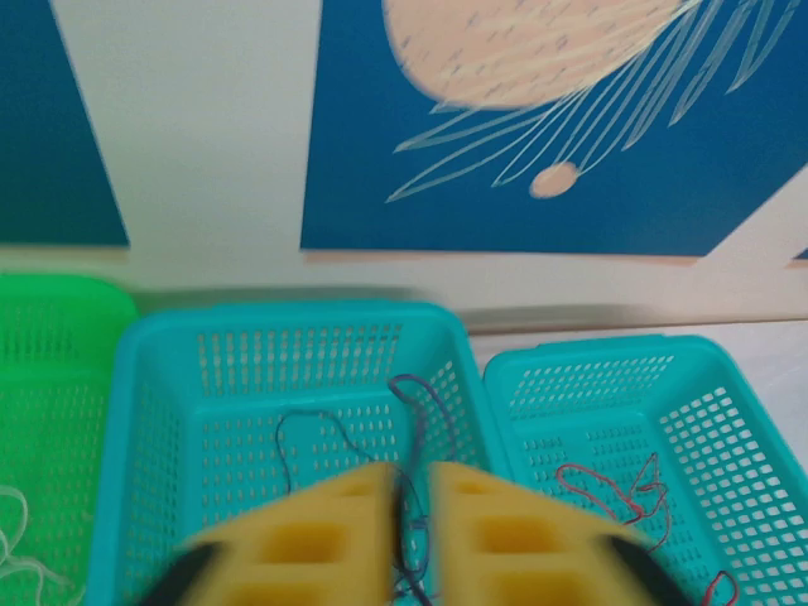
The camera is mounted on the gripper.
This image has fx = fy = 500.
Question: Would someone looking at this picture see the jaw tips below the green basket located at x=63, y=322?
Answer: Yes

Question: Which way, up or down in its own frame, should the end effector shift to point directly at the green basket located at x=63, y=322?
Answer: Down

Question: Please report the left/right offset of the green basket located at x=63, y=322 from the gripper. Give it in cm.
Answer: Left by 27.2 centimeters

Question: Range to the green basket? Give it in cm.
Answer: 38.7 centimeters

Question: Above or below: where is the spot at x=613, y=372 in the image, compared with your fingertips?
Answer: Above

